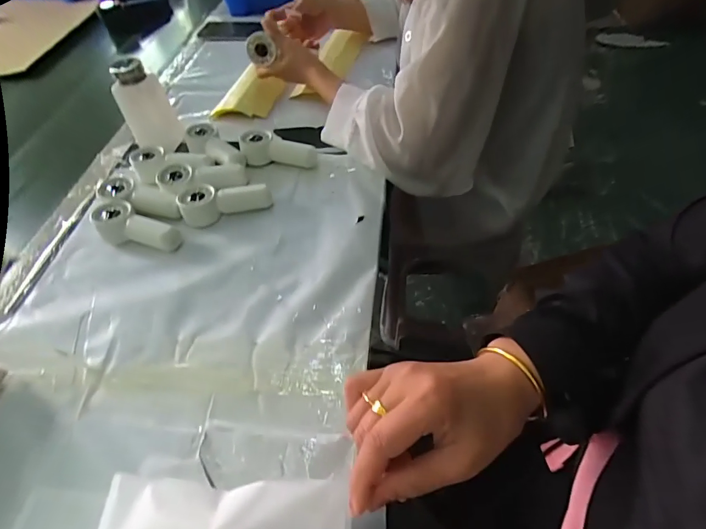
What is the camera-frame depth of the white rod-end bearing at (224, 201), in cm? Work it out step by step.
Opposite edges: (180, 213), (267, 186)
Actual size across the view ≈ 11.4 cm
Size in the image = √((267 − 180)² + (213 − 186)²) = 91 px
Focal length ≈ 410 px
Depth = focal length × actual size ÷ size in the image = 410 × 11.4 ÷ 91 = 51.4 cm
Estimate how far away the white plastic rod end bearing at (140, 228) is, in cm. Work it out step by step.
Opposite edges: (95, 205), (177, 248)
Actual size across the view ≈ 11.1 cm
Size in the image = √((177 − 95)² + (248 − 205)²) = 93 px
Depth = focal length × actual size ÷ size in the image = 410 × 11.1 ÷ 93 = 48.9 cm
